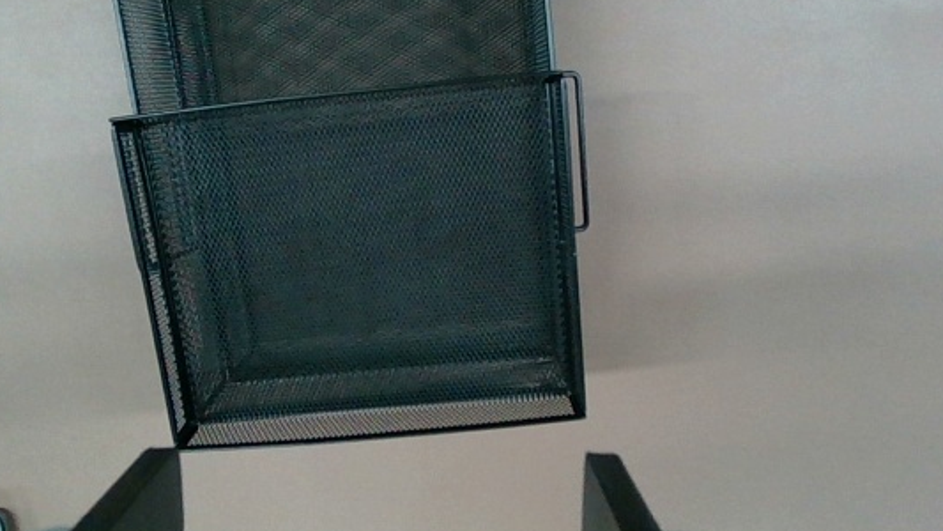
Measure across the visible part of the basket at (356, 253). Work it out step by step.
True span ~ 25.0 cm
Edges: (144, 284), (574, 242)
Span in the image = sqrt((574 - 144)**2 + (284 - 242)**2) = 432 px
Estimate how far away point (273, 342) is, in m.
0.542
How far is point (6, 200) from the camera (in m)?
0.539
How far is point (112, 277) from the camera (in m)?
0.548
